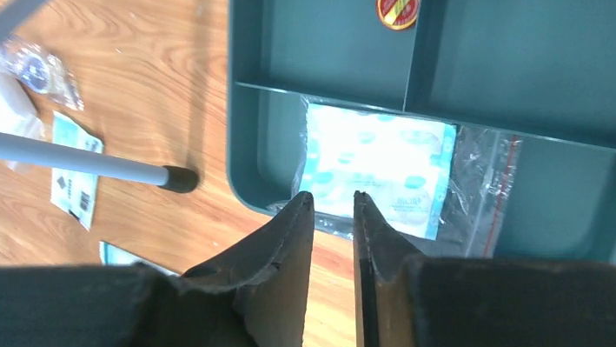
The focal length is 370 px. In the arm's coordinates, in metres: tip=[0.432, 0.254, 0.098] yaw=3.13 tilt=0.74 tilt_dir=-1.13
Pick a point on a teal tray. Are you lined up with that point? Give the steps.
Teal tray: at (548, 51)
Going straight down, the gripper lands at: (382, 160)
Offset right in the picture ~ 0.080 m
Offset up in the picture ~ 0.059 m
Picture right, in the arm's axes = (cos(yaw), sin(yaw)) = (cos(3.13), sin(3.13)) = (-1.000, 0.012)
Picture up, in the arm's axes = (-sin(yaw), cos(yaw)) = (-0.012, -1.000)
Move = offset right * picture right + offset up * picture up = 0.080 * (-1.000, 0.012) + 0.059 * (-0.012, -1.000) = (-0.081, -0.058) m
Target = tip + move = (0.432, 0.254) + (-0.081, -0.058) = (0.351, 0.196) m
Length of the move = sqrt((-0.081)**2 + (-0.058)**2) = 0.100 m
Lined up (within 0.02 m)? 0.100 >= 0.02, so no
